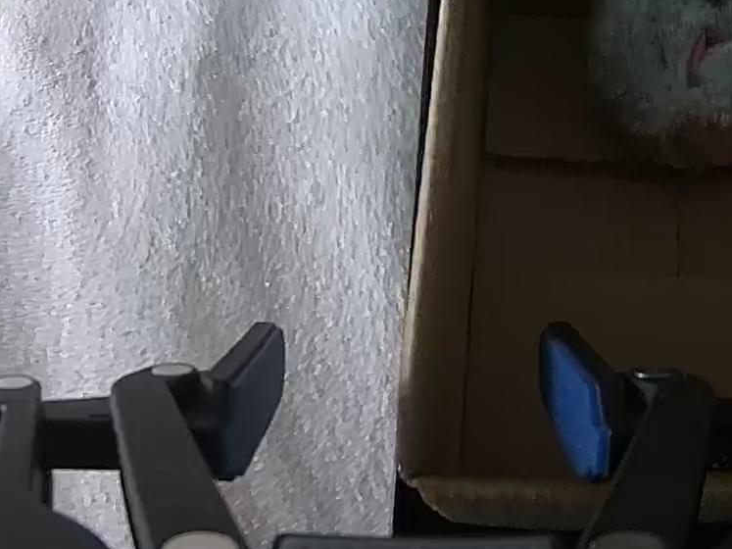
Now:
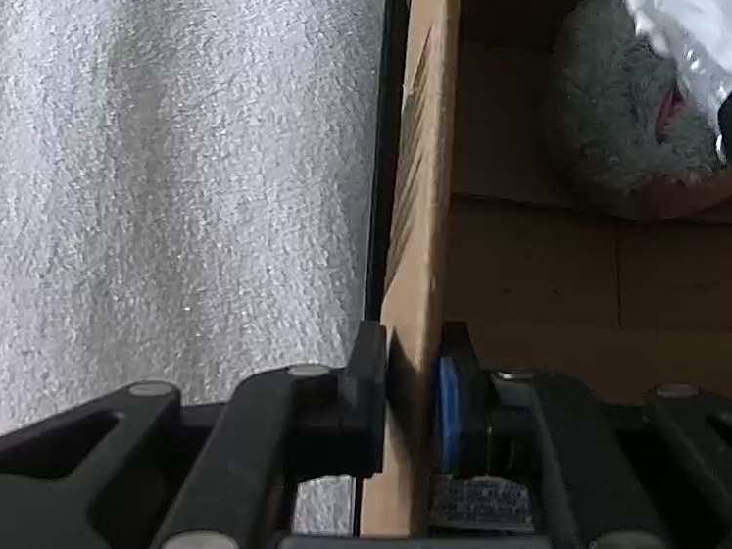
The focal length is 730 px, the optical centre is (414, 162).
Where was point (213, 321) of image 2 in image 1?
[290, 293]
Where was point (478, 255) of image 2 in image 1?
[526, 214]
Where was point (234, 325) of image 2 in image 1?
[309, 296]
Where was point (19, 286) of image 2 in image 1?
[122, 277]
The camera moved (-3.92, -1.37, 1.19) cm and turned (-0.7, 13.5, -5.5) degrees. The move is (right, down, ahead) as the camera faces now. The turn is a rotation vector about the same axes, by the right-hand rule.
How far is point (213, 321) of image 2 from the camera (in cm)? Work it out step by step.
Match in image 1: (290, 293)
Lens distortion: too large to triangulate
Estimated depth ~ 20.8 cm
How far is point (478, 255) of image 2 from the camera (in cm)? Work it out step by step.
Match in image 1: (526, 214)
Lens distortion: small
Corrected for the turn = (526, 214) rotated by (0.7, -13.5, 5.5) degrees = (348, 207)
Parallax in x = 348 - 478 = -130 px
Pixels from centre = 348 - 414 = -66 px
Depth = (focal length * move right - pixels from centre * move ahead) / parallax = (730 * (-3.92) - (-66) * 1.19) / (-130) = (-2861.6 - (-78.54)) / (-130) = -2783.06 / (-130) = 21.4 cm
